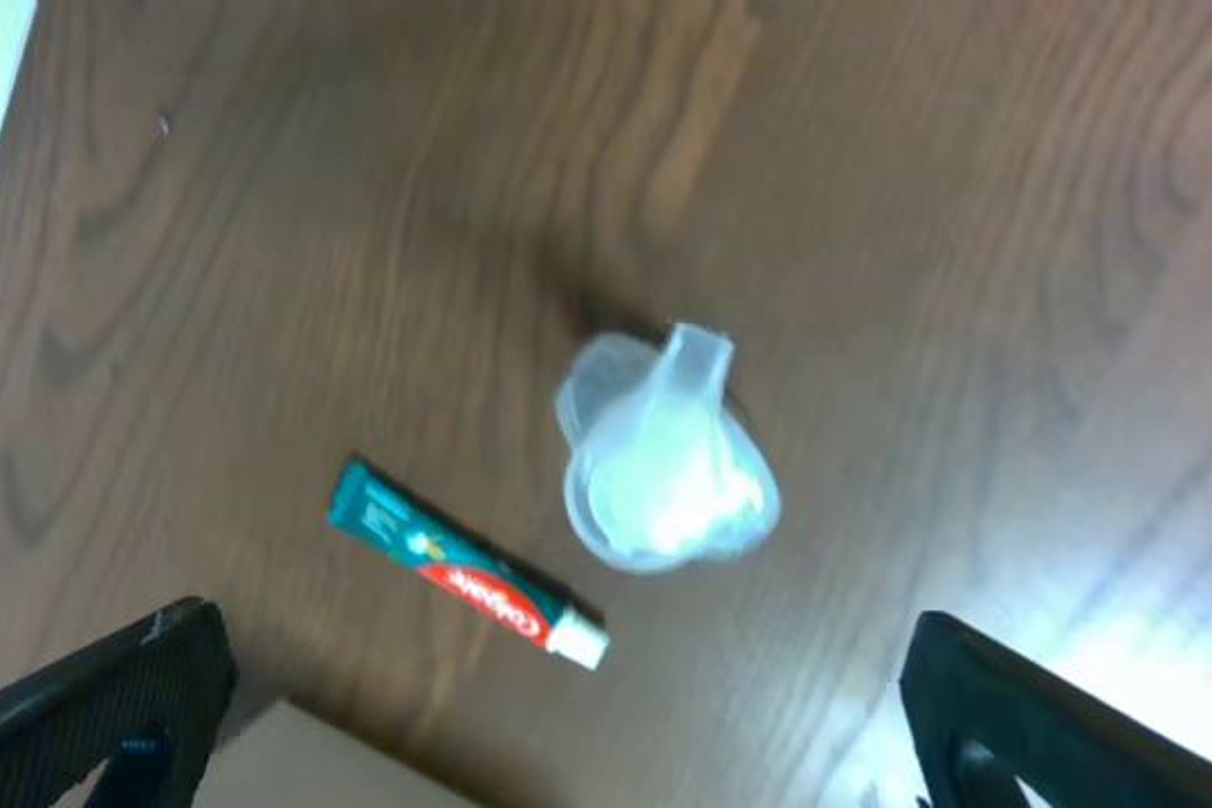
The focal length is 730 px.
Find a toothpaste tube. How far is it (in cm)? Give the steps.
Location: (467, 568)
Edges: (337, 488), (605, 646)
Apparent size = √((605 - 337)² + (646 - 488)²) = 311 px
Real size ≈ 14.7 cm
Distance from the camera = focal length × real size / apparent size = 730 × 14.7 / 311 = 34.5 cm
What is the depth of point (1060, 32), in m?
0.28
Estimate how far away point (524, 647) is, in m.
0.34
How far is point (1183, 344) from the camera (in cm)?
27.8
